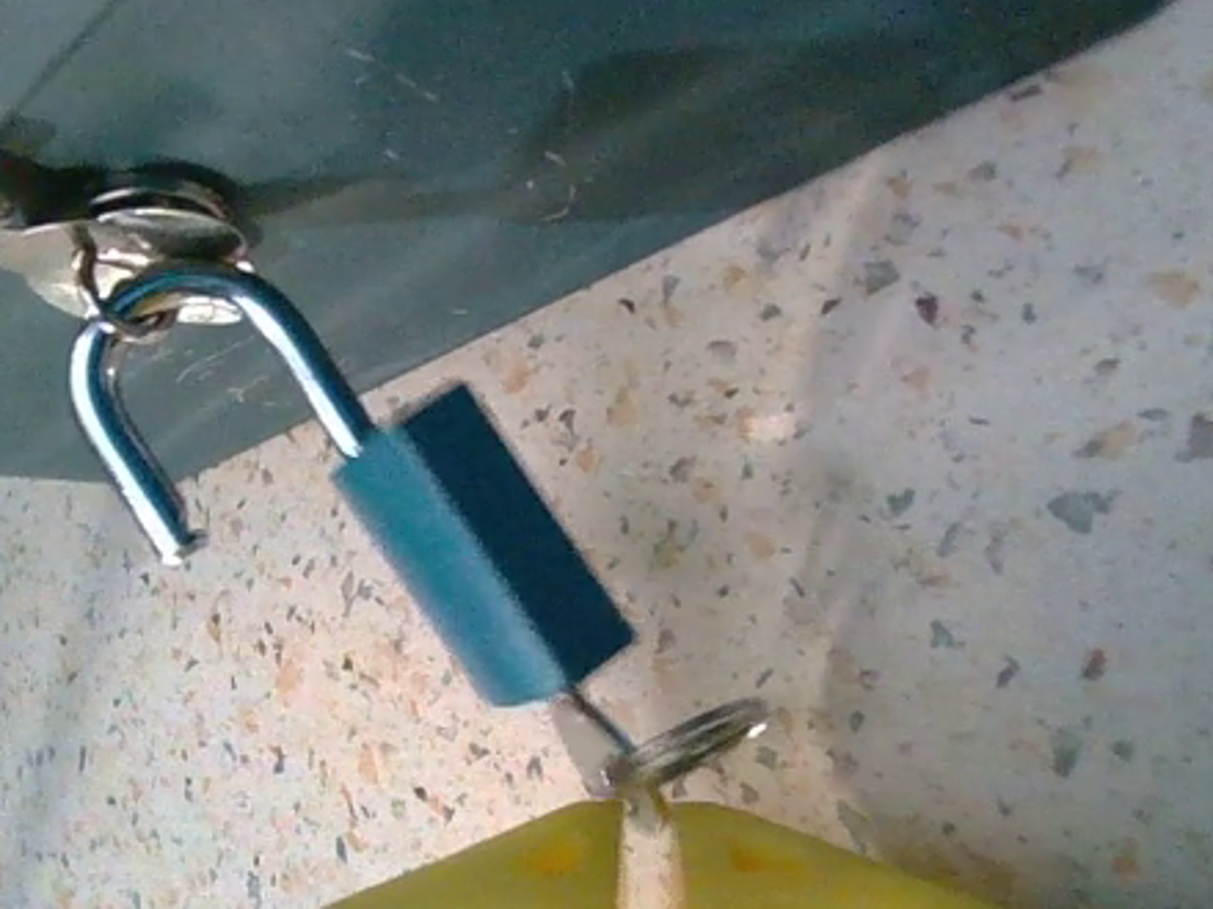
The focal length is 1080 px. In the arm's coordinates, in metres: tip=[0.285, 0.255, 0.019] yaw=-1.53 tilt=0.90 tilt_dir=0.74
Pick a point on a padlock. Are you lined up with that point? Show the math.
Padlock: pixel (436, 486)
Spot straight below the gripper: (713, 842)
Gap right in the picture ≈ 0.001 m
Gap up in the picture ≈ 0.029 m
Picture right, in the arm's axes = (cos(yaw), sin(yaw)) = (cos(-1.53), sin(-1.53)) = (0.041, -0.999)
Picture up, in the arm's axes = (-sin(yaw), cos(yaw)) = (0.999, 0.041)
Move = gap right × picture right + gap up × picture up = 0.001 × (0.041, -0.999) + 0.029 × (0.999, 0.041) = (0.029, 0.000) m
New position = tip + move = (0.285, 0.255) + (0.029, 0.000) = (0.314, 0.255) m
Length of the move = √(0.029² + 0.000²) = 0.029 m
Lined up (within 0.02 m)? 0.029 ≥ 0.02, so no
